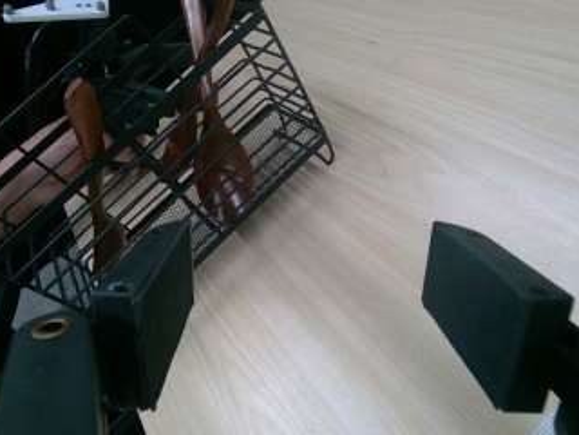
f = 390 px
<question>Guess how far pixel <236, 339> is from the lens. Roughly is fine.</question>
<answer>10 in</answer>
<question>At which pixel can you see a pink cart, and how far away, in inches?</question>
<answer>I can't answer that: there isn't a pink cart in the photo.</answer>
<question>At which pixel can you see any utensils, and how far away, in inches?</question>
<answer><218, 153>, 10 in</answer>
